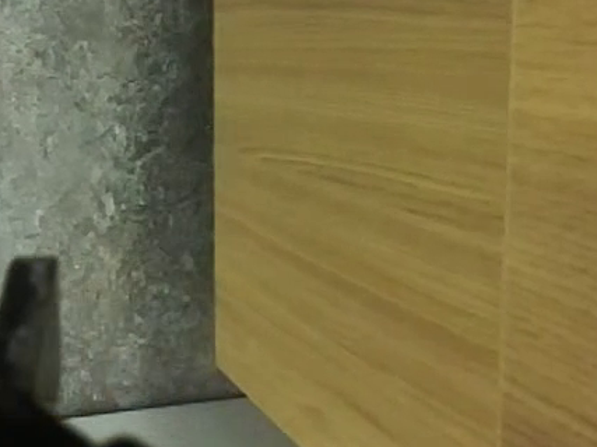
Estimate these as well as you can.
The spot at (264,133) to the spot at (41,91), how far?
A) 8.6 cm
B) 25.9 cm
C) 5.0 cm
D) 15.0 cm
B)
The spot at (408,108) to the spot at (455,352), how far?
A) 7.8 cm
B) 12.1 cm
B)
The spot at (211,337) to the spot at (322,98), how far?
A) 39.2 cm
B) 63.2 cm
A)
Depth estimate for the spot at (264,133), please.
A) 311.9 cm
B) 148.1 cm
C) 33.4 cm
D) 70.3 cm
D)
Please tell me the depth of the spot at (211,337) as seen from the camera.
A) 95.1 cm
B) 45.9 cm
A)
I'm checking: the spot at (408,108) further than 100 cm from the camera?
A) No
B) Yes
A)
